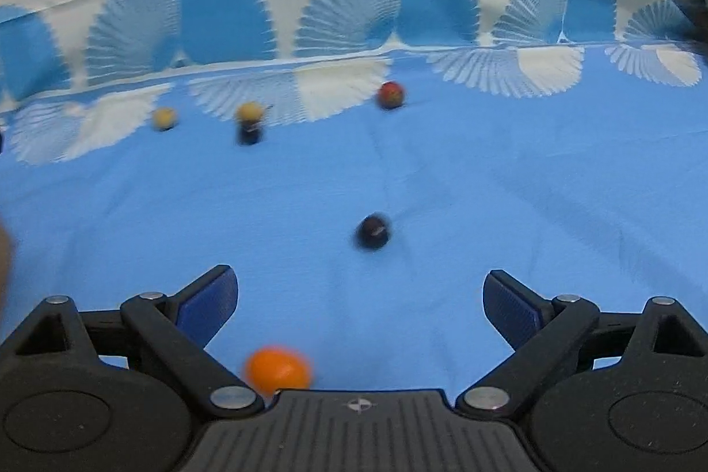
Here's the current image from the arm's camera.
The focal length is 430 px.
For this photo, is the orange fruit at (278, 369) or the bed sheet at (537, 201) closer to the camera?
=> orange fruit
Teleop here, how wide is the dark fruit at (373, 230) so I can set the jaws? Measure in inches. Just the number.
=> 1.1
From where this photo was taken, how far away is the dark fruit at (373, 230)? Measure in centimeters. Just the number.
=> 33.3
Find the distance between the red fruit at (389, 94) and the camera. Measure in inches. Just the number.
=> 18.8
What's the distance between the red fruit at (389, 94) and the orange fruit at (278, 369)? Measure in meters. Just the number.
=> 0.329
